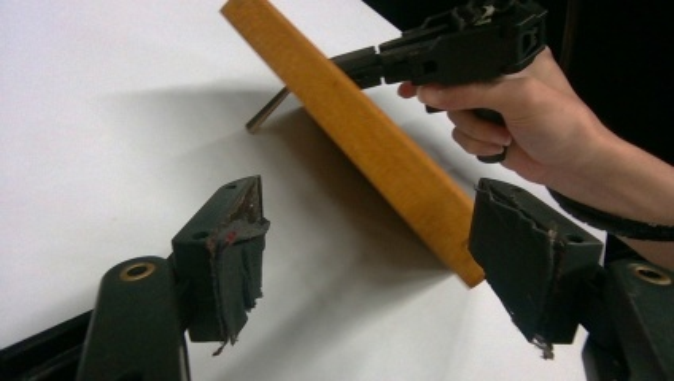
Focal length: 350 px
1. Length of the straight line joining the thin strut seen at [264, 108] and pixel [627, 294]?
8.2 inches
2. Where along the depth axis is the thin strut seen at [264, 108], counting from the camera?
9.0 inches
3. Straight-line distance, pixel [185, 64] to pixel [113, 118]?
3.1 inches
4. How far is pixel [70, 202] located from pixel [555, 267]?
7.1 inches
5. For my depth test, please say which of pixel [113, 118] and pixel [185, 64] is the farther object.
pixel [185, 64]
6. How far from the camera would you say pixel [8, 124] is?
6.3 inches
